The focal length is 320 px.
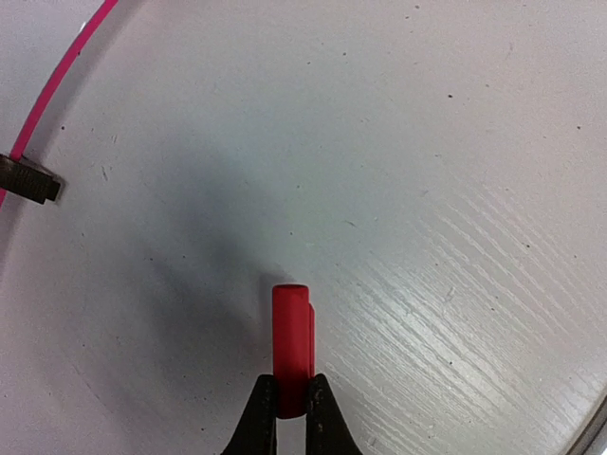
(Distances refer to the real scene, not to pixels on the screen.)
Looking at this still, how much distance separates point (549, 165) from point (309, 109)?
4.29 inches

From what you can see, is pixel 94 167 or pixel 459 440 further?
pixel 94 167

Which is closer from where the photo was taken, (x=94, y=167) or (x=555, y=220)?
(x=555, y=220)

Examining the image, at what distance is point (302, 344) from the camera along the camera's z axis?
0.291 ft

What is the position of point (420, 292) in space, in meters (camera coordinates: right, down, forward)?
(0.044, 0.025, 0.107)

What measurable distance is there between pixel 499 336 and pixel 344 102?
0.110 metres

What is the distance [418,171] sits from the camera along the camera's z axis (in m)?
0.115

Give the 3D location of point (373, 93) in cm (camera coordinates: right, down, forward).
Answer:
(3.2, -5.2, 12.2)

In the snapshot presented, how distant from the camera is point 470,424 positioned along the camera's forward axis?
3.75 inches

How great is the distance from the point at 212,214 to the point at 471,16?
16.1 cm

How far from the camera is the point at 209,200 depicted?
11.9cm

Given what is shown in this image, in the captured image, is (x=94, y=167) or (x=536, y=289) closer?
(x=536, y=289)

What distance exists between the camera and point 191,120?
0.413ft

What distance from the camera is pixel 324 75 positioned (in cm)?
12.5

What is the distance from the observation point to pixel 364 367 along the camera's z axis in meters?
0.104

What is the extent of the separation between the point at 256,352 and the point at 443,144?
10.5 centimetres

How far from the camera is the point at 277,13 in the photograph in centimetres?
13.4

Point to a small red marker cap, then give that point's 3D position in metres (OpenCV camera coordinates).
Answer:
(292, 346), at (-0.001, 0.036, 0.088)
